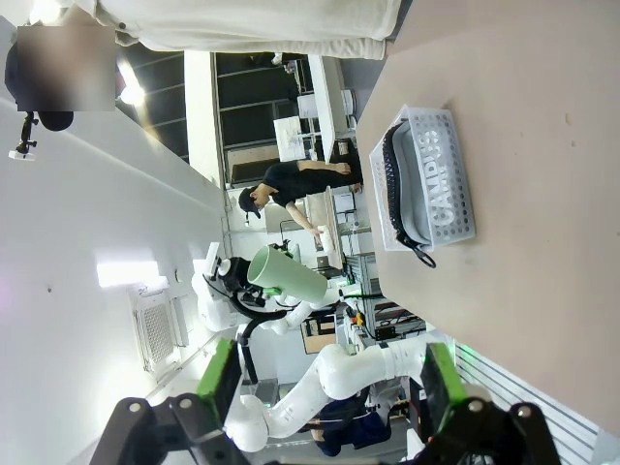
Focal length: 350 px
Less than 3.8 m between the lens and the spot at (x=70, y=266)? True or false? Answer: true
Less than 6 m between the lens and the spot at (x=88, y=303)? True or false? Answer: true
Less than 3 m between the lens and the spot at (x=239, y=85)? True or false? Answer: false
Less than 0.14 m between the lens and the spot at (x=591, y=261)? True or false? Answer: false
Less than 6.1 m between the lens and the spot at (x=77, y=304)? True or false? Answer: true
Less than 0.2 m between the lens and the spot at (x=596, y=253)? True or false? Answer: false
